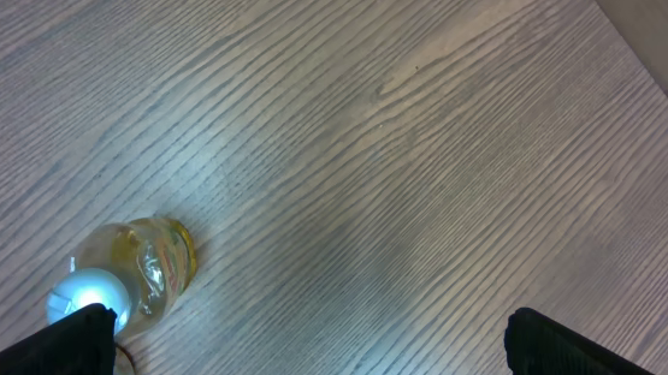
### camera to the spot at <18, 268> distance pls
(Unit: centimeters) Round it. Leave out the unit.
29

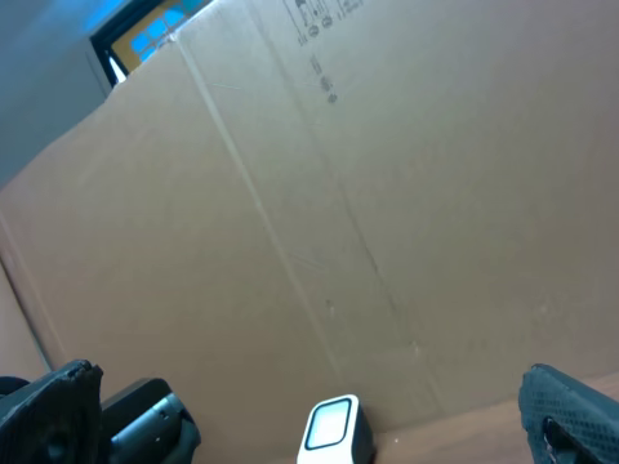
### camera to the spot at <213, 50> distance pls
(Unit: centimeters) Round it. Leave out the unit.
69

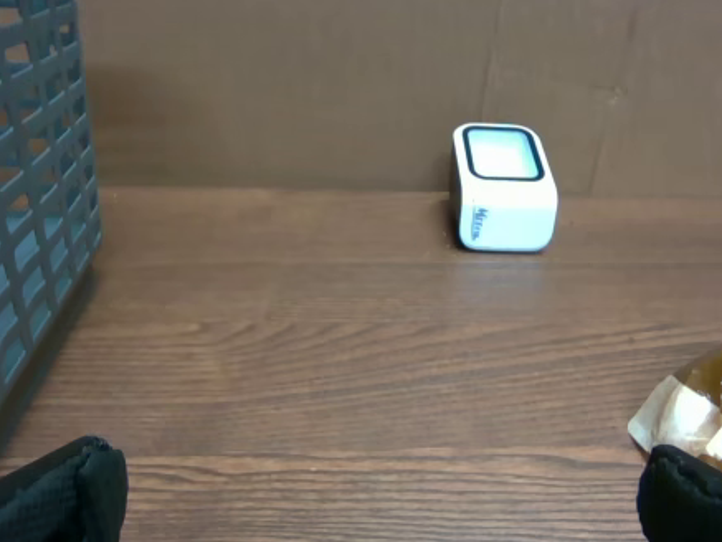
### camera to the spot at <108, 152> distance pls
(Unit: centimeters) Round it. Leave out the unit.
61

